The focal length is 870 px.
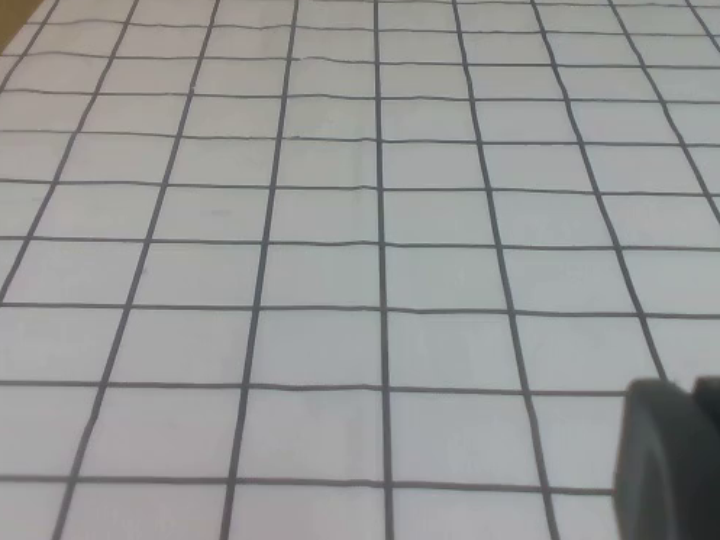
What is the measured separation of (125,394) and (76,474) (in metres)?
0.034

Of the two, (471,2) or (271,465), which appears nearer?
(271,465)

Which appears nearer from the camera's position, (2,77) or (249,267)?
(249,267)

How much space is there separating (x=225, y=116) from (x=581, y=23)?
0.735 feet

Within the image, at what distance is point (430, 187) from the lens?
391 millimetres

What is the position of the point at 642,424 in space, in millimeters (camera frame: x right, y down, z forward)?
(34, 19, 107)

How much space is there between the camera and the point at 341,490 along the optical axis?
0.268 meters

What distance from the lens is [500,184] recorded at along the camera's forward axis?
1.288 ft

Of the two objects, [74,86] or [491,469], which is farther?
[74,86]

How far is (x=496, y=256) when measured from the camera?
354 mm

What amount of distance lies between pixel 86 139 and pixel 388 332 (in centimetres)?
19.0

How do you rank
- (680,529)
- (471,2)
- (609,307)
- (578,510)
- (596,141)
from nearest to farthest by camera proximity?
(680,529) → (578,510) → (609,307) → (596,141) → (471,2)

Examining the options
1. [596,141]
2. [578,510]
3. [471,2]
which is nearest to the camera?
[578,510]

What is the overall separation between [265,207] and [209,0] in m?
0.214

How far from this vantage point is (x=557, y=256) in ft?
1.164

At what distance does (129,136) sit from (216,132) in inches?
1.62

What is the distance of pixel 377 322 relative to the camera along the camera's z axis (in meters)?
0.324

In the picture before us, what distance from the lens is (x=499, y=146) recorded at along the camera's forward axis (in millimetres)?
417

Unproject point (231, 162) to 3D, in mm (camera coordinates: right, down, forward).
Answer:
(-59, -49, 402)

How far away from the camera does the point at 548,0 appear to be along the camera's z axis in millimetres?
542

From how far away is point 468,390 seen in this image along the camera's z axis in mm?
300

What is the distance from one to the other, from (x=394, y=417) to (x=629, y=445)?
18.0 centimetres

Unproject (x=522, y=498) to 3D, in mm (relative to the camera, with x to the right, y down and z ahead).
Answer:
(49, 70, 267)
